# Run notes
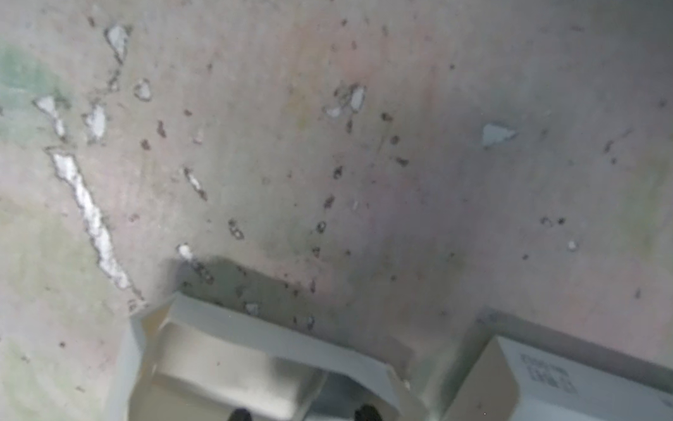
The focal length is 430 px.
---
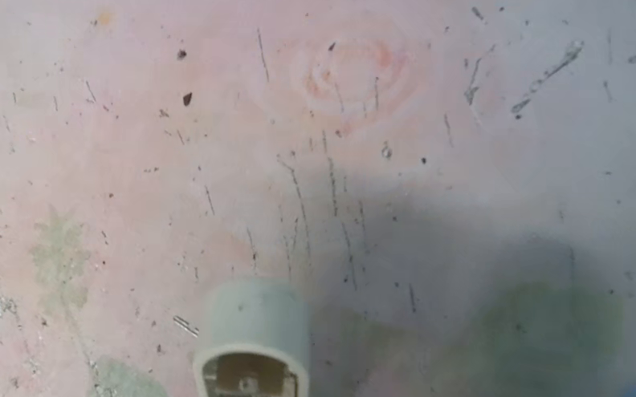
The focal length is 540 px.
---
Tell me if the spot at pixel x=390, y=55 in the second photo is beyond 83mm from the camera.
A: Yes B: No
A
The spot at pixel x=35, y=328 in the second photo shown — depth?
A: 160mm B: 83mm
A
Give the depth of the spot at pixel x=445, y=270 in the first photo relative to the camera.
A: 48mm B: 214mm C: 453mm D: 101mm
D
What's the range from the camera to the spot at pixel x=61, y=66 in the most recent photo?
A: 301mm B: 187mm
B
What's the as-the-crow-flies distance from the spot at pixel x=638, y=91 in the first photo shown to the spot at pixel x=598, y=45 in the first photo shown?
13mm.
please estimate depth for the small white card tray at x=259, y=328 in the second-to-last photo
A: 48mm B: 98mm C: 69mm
B
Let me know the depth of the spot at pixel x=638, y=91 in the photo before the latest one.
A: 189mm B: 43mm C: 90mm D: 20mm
C
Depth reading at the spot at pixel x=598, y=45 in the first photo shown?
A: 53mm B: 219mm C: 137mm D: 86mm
D
